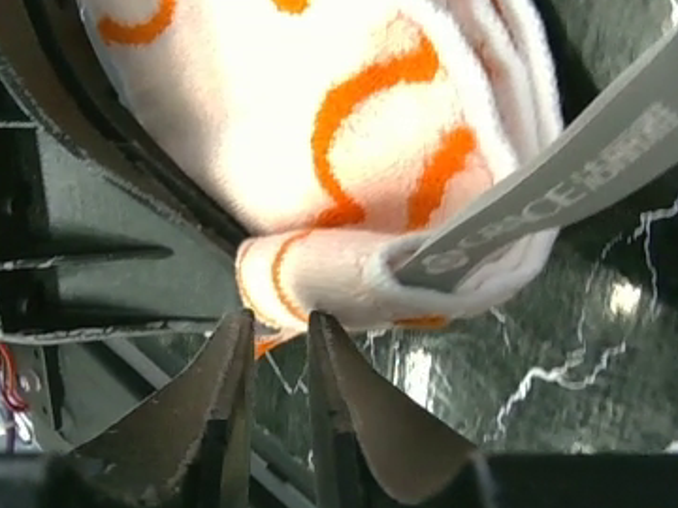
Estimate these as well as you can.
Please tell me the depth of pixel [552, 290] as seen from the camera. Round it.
Depth: 16 cm.

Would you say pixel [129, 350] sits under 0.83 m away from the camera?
Yes

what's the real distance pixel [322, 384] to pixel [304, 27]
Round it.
Roughly 10 cm.

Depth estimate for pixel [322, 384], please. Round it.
Pixel [322, 384] sits about 10 cm away.

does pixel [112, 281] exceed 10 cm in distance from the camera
Yes

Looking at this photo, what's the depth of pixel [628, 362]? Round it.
Somewhere near 15 cm.

